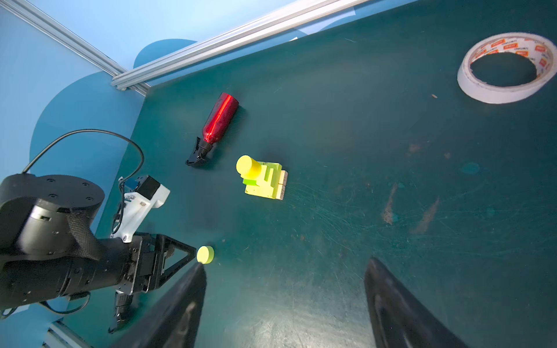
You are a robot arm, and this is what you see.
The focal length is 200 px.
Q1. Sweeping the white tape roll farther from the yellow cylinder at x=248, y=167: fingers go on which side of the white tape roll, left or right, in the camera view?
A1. left

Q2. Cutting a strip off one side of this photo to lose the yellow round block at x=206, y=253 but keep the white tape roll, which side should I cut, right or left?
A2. left

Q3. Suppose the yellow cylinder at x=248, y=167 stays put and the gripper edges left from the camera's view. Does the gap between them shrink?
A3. yes

